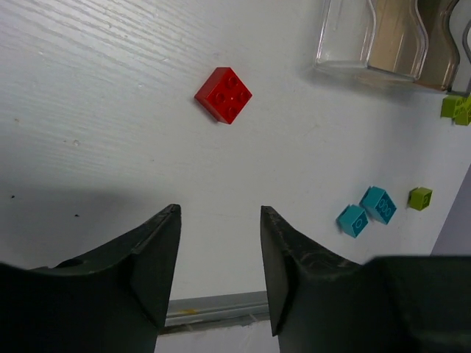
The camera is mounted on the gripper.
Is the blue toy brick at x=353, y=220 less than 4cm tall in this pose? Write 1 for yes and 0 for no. 1
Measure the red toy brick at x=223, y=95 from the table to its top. In this pose, the height of the red toy brick at x=223, y=95 is 2cm.
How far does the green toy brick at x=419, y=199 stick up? The green toy brick at x=419, y=199 rises 2cm from the table.
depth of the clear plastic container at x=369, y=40 From where the picture was taken, the clear plastic container at x=369, y=40 is about 24cm away.
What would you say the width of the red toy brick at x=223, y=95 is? For the red toy brick at x=223, y=95, the width is 4cm.
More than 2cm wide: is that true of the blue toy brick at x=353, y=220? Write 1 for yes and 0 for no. 1
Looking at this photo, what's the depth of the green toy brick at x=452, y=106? The range from the camera to the green toy brick at x=452, y=106 is 46cm.
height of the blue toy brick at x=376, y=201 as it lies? The blue toy brick at x=376, y=201 stands 2cm high.
